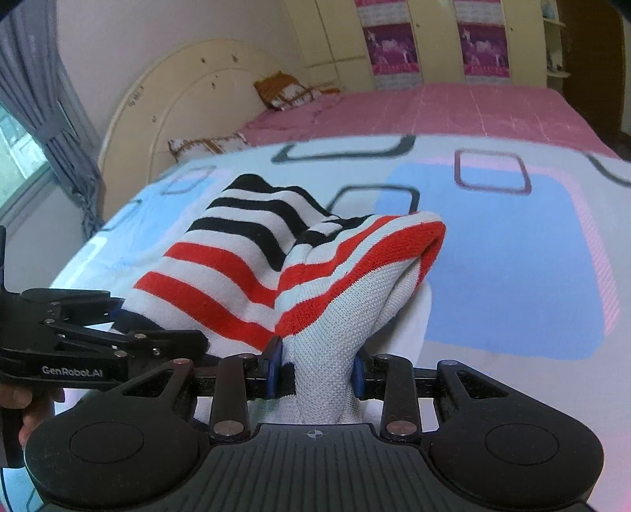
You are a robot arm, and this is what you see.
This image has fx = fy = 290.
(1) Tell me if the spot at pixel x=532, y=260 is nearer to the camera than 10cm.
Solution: No
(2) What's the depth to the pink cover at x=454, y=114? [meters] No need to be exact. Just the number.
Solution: 1.03
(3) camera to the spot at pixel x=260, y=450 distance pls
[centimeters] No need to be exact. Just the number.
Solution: 5
